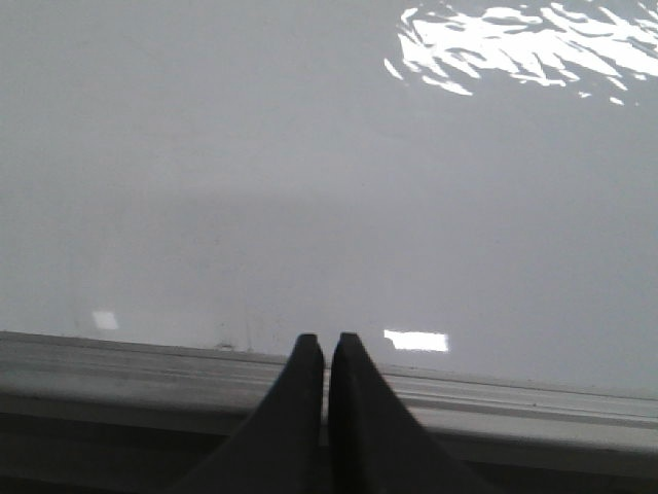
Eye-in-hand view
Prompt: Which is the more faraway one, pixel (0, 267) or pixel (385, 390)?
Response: Pixel (0, 267) is more distant.

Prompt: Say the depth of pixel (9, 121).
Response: Approximately 7.1 inches.

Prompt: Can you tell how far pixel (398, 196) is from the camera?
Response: 6.7 inches or so.

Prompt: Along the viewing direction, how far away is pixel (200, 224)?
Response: I'd say 6.9 inches.

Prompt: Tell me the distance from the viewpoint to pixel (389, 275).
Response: Pixel (389, 275) sits about 6.7 inches away.

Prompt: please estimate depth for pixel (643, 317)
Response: I'd say 6.4 inches.

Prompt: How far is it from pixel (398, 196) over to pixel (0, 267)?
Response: Around 5.5 inches, point to point.

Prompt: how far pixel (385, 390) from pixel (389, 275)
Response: Roughly 3.2 inches.

